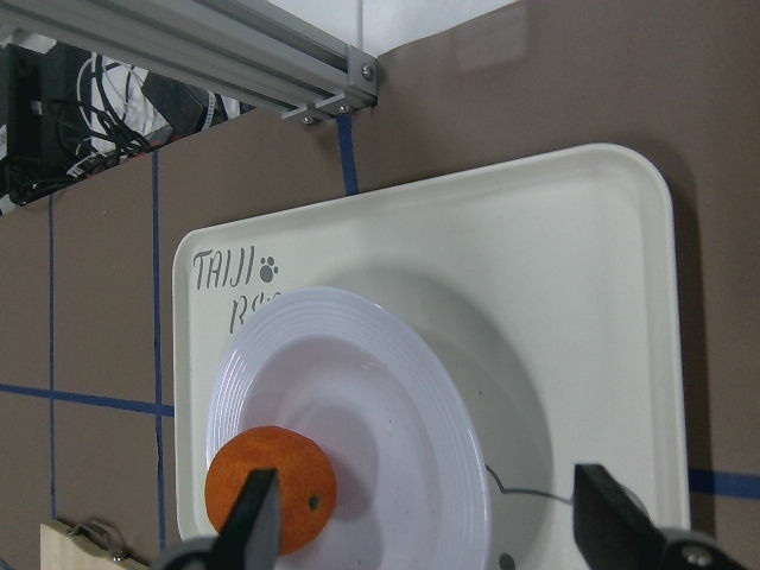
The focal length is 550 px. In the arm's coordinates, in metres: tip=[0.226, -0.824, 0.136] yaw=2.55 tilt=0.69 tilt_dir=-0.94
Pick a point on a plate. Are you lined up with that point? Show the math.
Plate: pixel (393, 380)
Where the gripper would land if it went straight down: (577, 425)
Offset right in the image ≈ -0.101 m
Offset up in the image ≈ 0.019 m
Image right, in the arm's axes = (cos(yaw), sin(yaw)) = (cos(2.55), sin(2.55)) = (-0.830, 0.558)
Image up, in the arm's axes = (-sin(yaw), cos(yaw)) = (-0.558, -0.830)
Move = offset right × image right + offset up × image up = -0.101 × (-0.830, 0.558) + 0.019 × (-0.558, -0.830) = (0.073, -0.072) m
Target = tip + move = (0.226, -0.824) + (0.073, -0.072) = (0.299, -0.896) m
Distance to move = √(0.073² + (-0.072)²) = 0.103 m
Lined up (within 0.02 m)? 0.103 ≥ 0.02, so no
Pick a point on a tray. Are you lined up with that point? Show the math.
Tray: pixel (595, 263)
Where the gripper would land if it went straight down: (577, 425)
Offset right in the image ≈ 0.014 m
Offset up in the image ≈ 0.076 m
Image right, in the arm's axes = (cos(yaw), sin(yaw)) = (cos(2.55), sin(2.55)) = (-0.830, 0.558)
Image up, in the arm's axes = (-sin(yaw), cos(yaw)) = (-0.558, -0.830)
Move = offset right × image right + offset up × image up = 0.014 × (-0.830, 0.558) + 0.076 × (-0.558, -0.830) = (-0.054, -0.055) m
Target = tip + move = (0.226, -0.824) + (-0.054, -0.055) = (0.172, -0.879) m
Distance to move = √((-0.054)² + (-0.055)²) = 0.077 m
Lined up (within 0.02 m)? 0.077 ≥ 0.02, so no
